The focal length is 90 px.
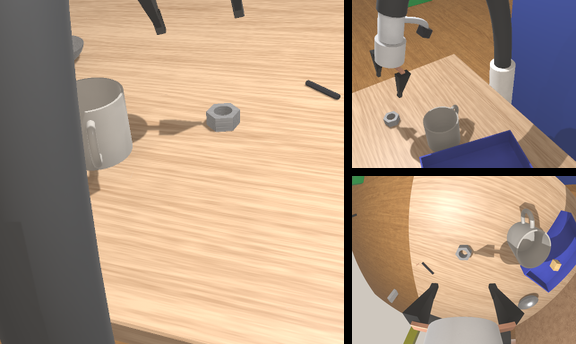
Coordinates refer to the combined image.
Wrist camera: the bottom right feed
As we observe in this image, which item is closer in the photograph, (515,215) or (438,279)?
(515,215)

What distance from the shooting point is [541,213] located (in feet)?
0.547

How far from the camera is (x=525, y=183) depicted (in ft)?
0.447

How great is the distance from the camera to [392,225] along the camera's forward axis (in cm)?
94.1

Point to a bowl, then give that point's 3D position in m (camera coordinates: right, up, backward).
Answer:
(527, 302), at (0.312, -0.208, -0.349)

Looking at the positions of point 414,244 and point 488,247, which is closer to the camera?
point 488,247

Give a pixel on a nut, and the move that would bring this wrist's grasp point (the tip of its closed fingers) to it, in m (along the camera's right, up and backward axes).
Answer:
[462, 255], offset (-0.003, 0.052, -0.126)

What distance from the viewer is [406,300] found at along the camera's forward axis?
2.062m

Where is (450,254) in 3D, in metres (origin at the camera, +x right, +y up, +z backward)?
(-0.041, 0.018, -0.284)

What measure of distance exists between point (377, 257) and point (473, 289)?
2135 millimetres

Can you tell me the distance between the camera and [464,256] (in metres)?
0.267

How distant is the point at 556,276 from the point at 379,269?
2.827 meters

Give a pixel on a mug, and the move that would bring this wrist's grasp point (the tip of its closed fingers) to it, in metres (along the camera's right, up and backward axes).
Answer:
(530, 244), offset (0.191, 0.085, -0.073)

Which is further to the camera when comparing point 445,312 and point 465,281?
point 445,312

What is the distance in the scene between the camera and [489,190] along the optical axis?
0.171m

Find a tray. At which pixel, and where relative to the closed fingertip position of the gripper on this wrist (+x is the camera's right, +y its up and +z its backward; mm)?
(556, 253), offset (316, 63, -62)

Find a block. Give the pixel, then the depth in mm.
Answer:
[555, 264], 201 mm

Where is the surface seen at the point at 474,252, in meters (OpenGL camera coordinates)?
(0.030, 0.021, -0.268)

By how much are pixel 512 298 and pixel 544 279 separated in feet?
0.535

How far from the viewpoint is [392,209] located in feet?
2.669

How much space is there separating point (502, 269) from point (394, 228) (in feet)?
4.375

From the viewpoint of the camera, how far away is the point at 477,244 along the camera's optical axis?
0.830 feet
